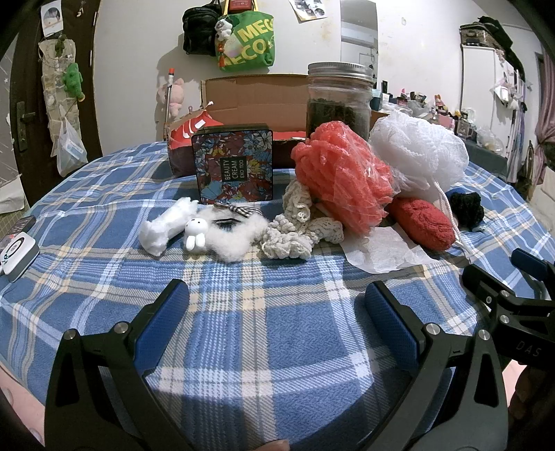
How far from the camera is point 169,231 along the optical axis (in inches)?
5.15

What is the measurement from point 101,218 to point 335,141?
0.741 ft

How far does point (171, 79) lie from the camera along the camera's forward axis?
37.08 inches

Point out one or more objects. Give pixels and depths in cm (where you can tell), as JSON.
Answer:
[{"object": "white mesh pouf", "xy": [419, 152]}, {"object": "small rabbit", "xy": [196, 235], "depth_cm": 13.1}, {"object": "bagged orange sponge", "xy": [343, 180], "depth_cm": 11.5}, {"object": "blue plaid tablecloth", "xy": [271, 333], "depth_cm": 9.1}, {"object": "floral tin", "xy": [236, 163], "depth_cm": 17.5}, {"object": "metal lid", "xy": [340, 71], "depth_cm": 12.5}]

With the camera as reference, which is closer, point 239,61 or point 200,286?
point 200,286

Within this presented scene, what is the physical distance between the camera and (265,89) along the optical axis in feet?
1.345

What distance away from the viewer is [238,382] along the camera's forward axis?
0.068 m

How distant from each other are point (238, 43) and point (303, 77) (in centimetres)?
81.0

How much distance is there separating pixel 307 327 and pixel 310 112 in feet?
0.515

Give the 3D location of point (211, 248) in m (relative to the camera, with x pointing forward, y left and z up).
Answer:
(0.132, 0.041, -0.017)

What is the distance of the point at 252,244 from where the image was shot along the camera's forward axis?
144 millimetres

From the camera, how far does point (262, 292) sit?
0.112 metres

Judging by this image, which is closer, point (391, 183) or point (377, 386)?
point (377, 386)

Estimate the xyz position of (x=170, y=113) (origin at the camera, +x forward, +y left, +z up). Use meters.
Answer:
(1.055, 0.628, 0.642)

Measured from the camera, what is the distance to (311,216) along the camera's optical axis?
0.138 meters

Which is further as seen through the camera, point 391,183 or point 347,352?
point 391,183

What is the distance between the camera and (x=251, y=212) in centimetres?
15.6

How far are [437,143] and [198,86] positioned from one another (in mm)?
1366
